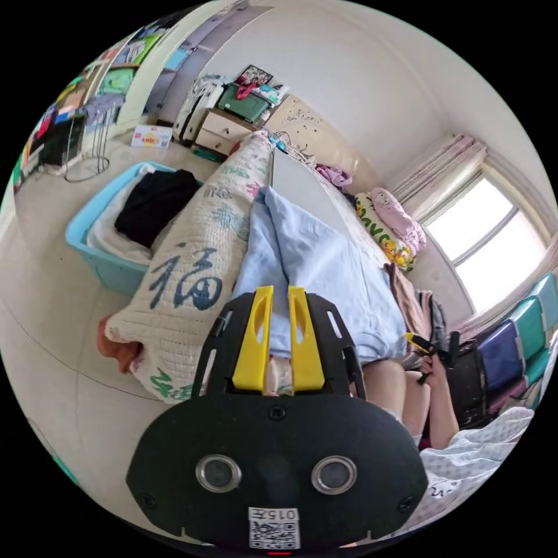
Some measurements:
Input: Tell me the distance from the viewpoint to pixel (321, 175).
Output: 1.590 m
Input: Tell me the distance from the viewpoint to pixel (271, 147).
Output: 1.039 m
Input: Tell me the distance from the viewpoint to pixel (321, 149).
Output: 1.593 m
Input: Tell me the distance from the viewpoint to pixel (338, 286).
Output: 0.306 m
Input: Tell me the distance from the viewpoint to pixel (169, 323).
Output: 0.144 m
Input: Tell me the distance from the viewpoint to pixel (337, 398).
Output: 0.049 m
